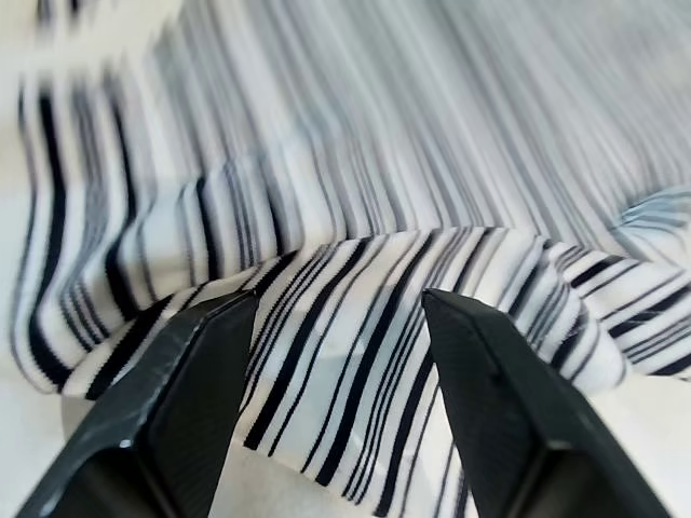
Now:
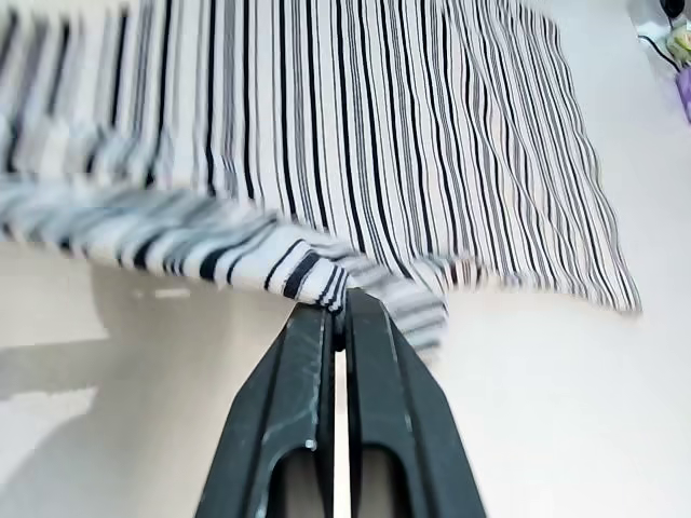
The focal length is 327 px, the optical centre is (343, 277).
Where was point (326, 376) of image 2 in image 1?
on the gripper
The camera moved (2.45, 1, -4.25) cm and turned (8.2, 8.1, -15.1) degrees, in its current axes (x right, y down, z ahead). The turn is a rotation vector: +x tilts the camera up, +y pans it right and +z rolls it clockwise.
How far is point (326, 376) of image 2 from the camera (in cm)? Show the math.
Same point in image 1: it moves with the camera, so can't triangulate
Estimated depth ≈ 6.5 cm
